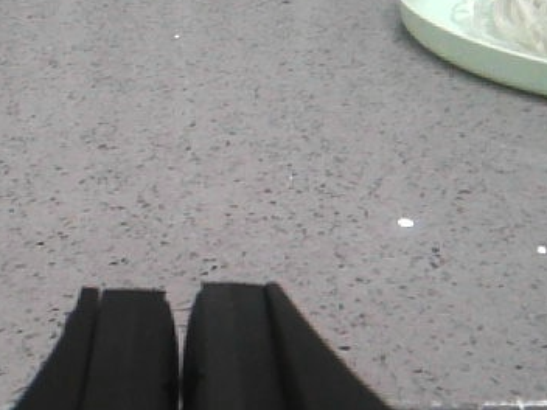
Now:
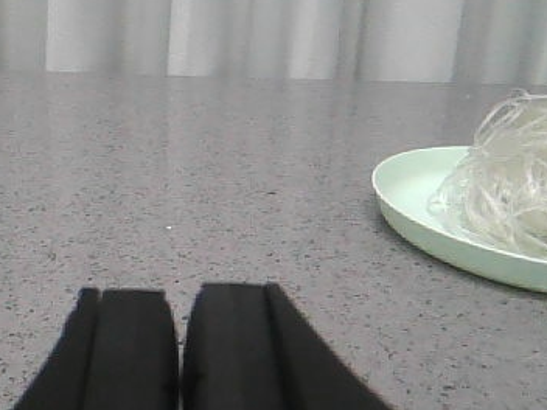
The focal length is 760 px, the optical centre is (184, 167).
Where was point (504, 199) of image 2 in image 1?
[536, 3]
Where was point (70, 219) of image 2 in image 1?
[72, 27]
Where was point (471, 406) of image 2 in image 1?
[486, 209]
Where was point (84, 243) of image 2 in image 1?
[87, 51]
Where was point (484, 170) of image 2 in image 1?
out of view
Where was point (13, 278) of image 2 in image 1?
[13, 85]
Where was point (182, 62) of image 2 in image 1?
out of view
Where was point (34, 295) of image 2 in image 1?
[36, 102]
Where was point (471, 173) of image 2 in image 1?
out of view
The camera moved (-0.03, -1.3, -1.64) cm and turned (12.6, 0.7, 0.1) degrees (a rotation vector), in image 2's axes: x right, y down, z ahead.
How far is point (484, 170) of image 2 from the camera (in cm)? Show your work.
Same point in image 1: out of view, so can't triangulate
Estimated depth ≈ 41.6 cm
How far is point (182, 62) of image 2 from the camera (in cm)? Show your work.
Same point in image 1: out of view, so can't triangulate
Estimated depth ≈ 79.4 cm
